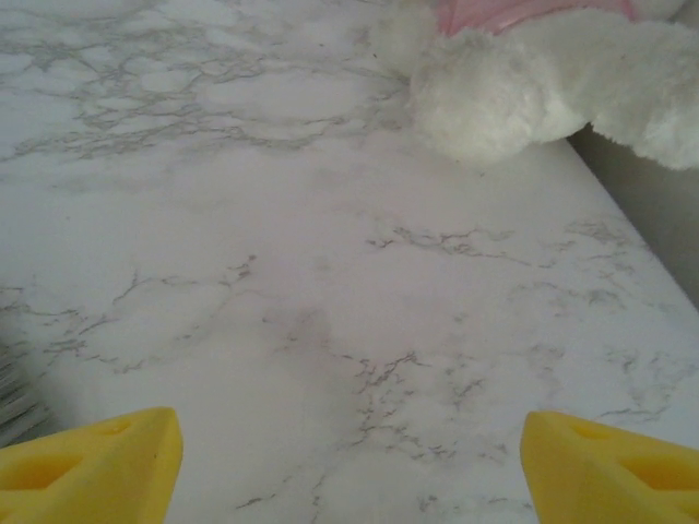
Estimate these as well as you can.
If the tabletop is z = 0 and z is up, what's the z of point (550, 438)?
about 4.2 inches

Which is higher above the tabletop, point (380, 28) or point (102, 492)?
point (102, 492)

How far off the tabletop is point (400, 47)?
about 1.2 inches

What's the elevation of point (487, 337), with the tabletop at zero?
about 0.0 inches

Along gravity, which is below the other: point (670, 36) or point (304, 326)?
point (304, 326)

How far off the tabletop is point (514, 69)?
about 3.6 inches

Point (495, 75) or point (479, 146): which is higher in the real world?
point (495, 75)

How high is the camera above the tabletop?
about 7.2 inches

